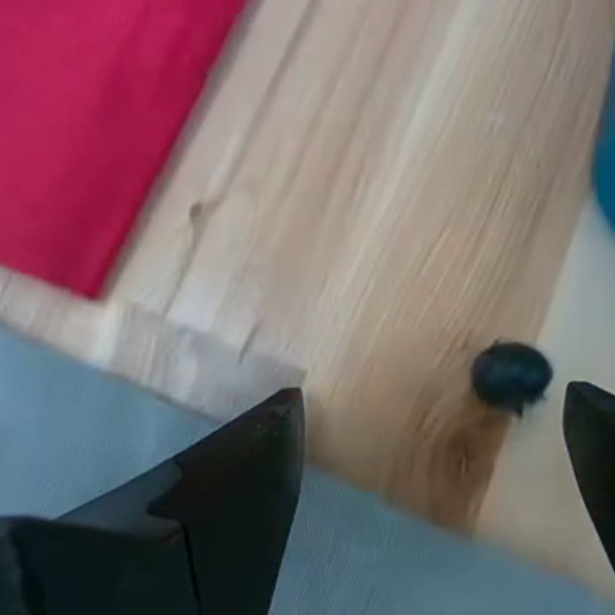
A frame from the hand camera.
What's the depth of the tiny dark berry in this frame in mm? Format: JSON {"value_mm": 115}
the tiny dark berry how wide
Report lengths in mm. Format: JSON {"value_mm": 16}
